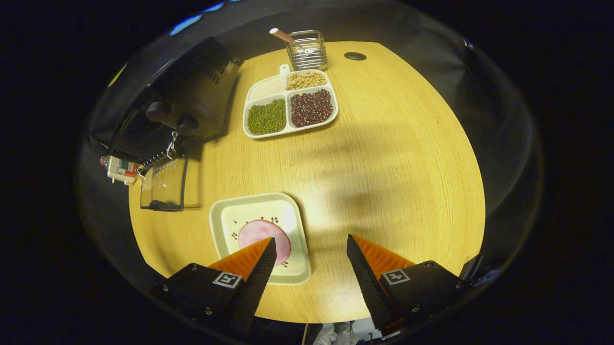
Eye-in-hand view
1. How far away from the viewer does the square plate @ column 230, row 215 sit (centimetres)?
24.6 centimetres.
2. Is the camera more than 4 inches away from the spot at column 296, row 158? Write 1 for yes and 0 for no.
1
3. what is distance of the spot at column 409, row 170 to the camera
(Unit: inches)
7.9 inches.
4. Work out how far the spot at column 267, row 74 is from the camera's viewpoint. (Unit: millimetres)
331 millimetres.
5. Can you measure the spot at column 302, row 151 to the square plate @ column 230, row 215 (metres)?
0.182 metres.
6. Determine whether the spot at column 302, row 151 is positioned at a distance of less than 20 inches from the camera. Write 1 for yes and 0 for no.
1
